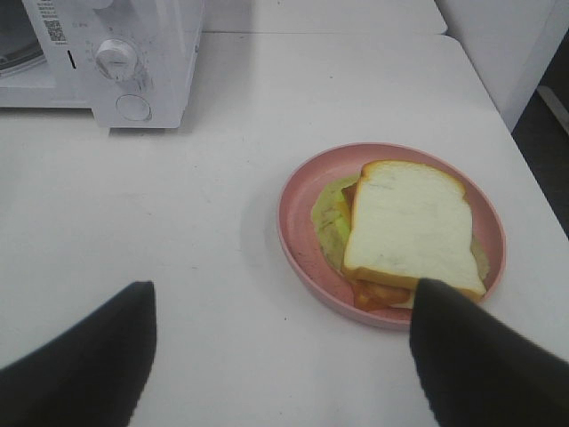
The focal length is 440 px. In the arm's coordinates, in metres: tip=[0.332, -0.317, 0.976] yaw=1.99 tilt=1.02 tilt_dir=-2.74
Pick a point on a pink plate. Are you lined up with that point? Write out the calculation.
Pink plate: pixel (298, 222)
Going straight down, the gripper lands: below the image
Error right in the image ≈ 0.028 m
Error up in the image ≈ 0.195 m
Image right, in the arm's axes = (cos(yaw), sin(yaw)) = (cos(1.99), sin(1.99)) = (-0.407, 0.913)
Image up, in the arm's axes = (-sin(yaw), cos(yaw)) = (-0.913, -0.407)
Move = error right × image right + error up × image up = 0.028 × (-0.407, 0.913) + 0.195 × (-0.913, -0.407) = (-0.189, -0.054) m
New position = tip + move = (0.332, -0.317) + (-0.189, -0.054) = (0.143, -0.371) m
Length of the move = √((-0.189)² + (-0.054)²) = 0.197 m
Lined up (within 0.02 m)? 0.197 ≥ 0.02, so no
